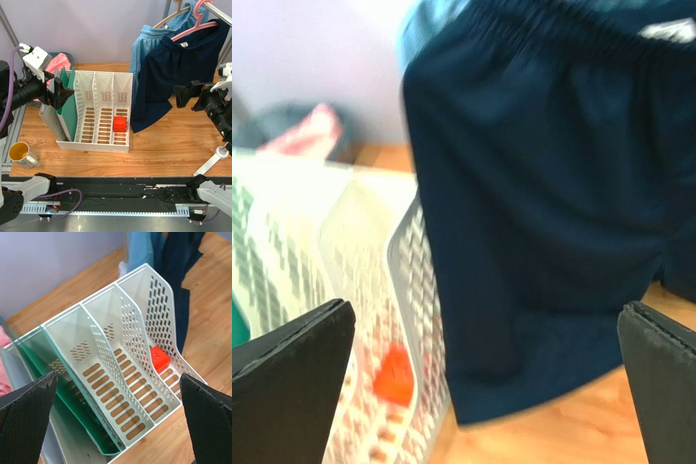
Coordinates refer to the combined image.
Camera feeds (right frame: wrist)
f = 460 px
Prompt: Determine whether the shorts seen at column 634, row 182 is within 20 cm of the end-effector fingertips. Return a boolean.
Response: false

